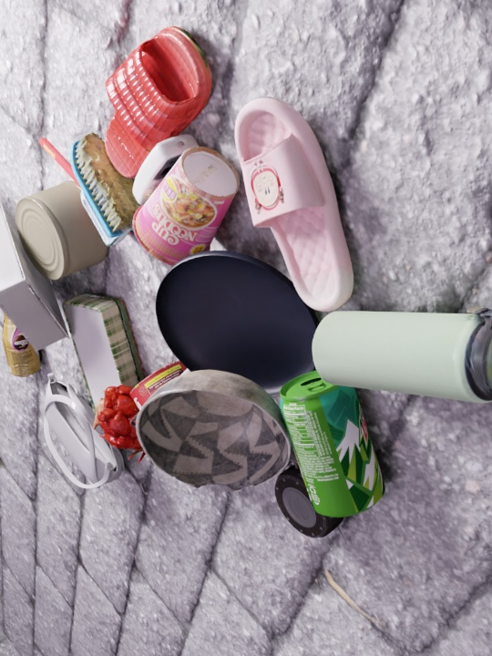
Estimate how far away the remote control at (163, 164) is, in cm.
95.8
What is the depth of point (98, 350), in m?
1.25
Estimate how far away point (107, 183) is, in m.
1.05
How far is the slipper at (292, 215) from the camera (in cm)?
82.9
